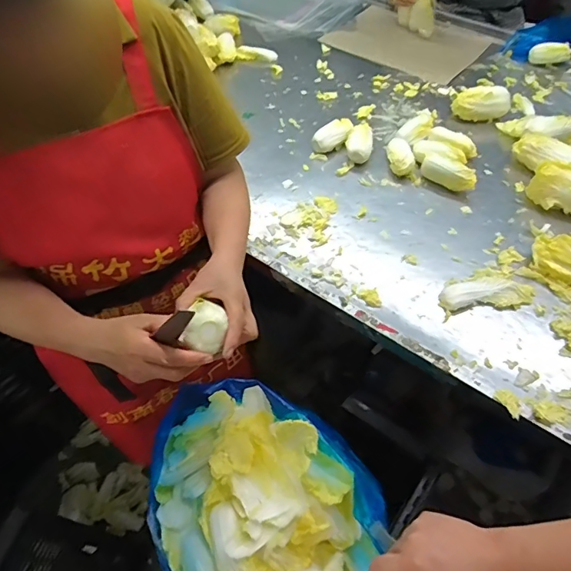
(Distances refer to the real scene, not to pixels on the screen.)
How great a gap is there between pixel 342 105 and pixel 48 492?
1.419 m

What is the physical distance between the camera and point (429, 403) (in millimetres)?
1010

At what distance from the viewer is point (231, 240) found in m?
0.639

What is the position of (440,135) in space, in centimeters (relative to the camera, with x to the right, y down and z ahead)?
(34.9, -33.4, 99.0)

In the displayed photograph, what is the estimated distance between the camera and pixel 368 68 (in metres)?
1.256

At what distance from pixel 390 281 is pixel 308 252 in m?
0.162

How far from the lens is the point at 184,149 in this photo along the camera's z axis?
65.3 centimetres

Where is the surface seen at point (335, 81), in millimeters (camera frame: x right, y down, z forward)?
(137, -540, 1207)

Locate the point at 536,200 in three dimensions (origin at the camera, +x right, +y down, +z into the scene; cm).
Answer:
(51.8, -17.5, 89.2)

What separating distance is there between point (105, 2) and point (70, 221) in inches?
9.99

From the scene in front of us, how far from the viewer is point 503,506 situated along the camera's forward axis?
3.589ft

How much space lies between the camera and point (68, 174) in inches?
22.32

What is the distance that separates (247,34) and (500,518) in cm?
151.3

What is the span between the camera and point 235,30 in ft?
4.400

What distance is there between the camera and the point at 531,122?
1.014 m

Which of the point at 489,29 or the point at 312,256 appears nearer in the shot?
the point at 312,256

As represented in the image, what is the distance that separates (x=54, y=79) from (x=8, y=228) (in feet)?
0.605

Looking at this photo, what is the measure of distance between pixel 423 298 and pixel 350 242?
0.592ft

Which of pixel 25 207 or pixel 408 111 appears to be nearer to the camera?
pixel 25 207

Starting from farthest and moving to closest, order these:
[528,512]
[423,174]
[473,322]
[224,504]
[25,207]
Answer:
[528,512] → [423,174] → [473,322] → [224,504] → [25,207]

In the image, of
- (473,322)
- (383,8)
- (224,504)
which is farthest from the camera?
(383,8)

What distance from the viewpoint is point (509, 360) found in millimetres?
693

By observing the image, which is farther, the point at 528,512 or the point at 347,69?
the point at 347,69
